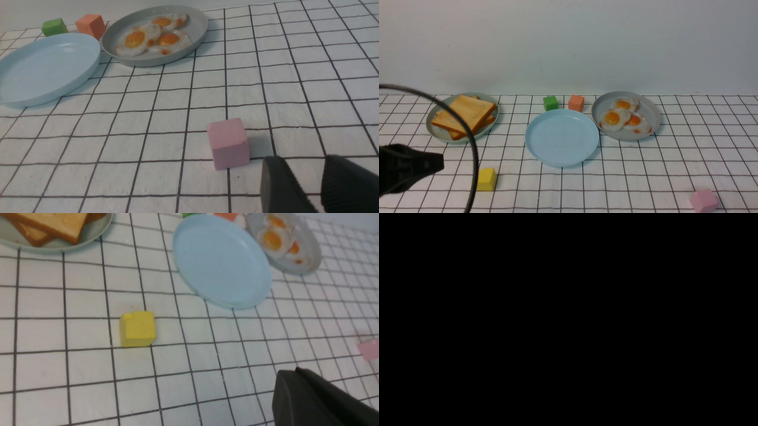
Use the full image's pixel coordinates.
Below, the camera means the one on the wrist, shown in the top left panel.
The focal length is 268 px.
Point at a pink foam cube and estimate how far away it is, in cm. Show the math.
Location: (228, 143)
Edge pixels: (224, 120), (234, 167)
Size in the image = √((234 − 224)² + (167 − 120)²) = 48 px
Physical size ≈ 4.8 cm
Depth = focal length × physical size / size in the image = 268 × 4.8 / 48 = 26.8 cm
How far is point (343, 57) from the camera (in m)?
0.36
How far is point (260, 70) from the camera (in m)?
0.38
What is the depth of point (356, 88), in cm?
32.0
